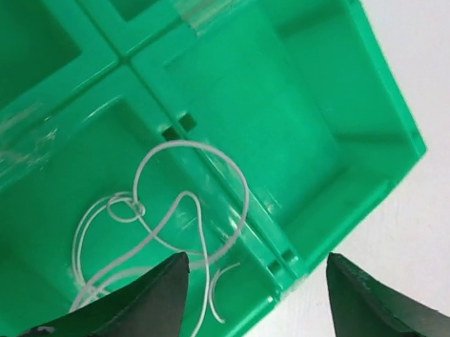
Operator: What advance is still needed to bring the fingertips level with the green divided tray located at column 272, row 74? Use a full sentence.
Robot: The approach depth from the fingertips to the green divided tray located at column 272, row 74 is about 165 millimetres.
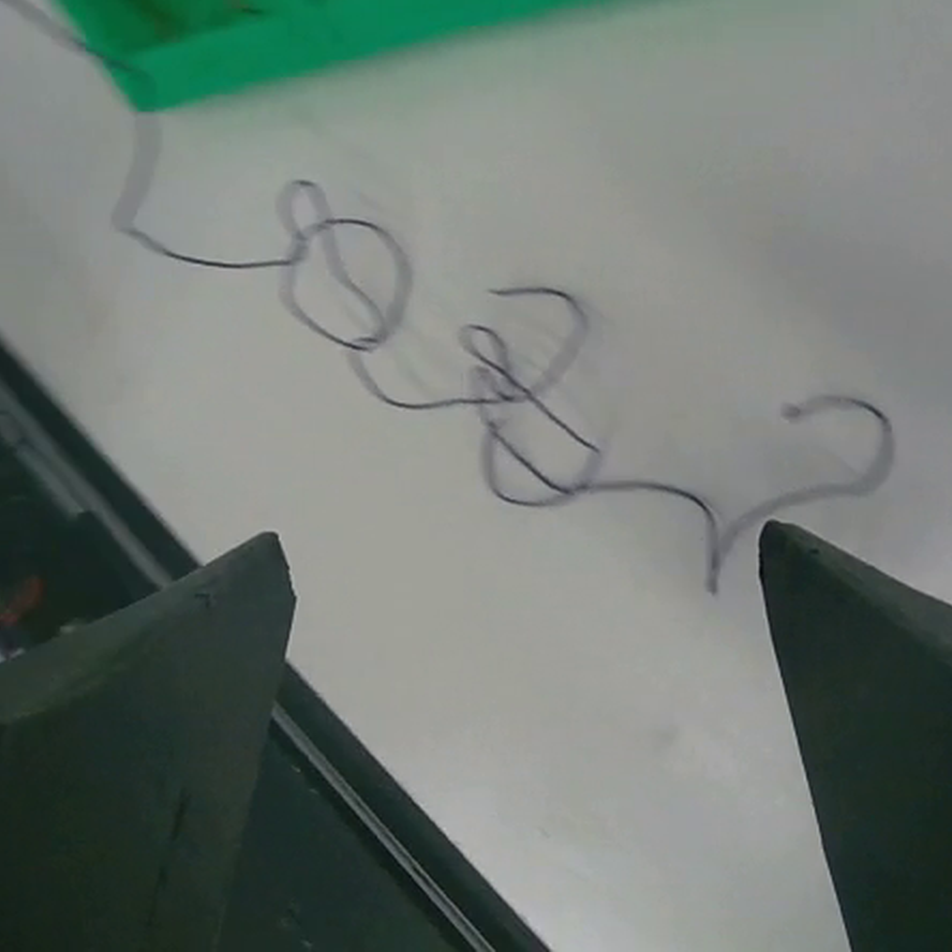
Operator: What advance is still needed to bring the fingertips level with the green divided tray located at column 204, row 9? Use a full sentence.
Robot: The approach depth from the fingertips to the green divided tray located at column 204, row 9 is about 381 millimetres.
